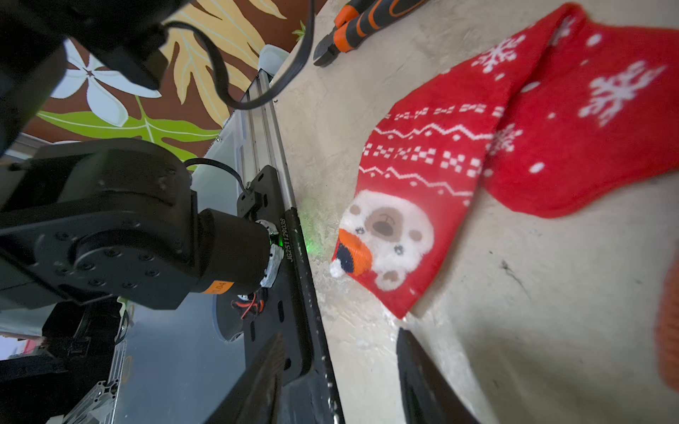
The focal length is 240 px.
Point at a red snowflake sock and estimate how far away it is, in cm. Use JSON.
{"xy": [552, 115], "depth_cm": 10.9}
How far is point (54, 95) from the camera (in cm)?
32.0
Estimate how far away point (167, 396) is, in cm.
29.5
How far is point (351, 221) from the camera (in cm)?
16.2
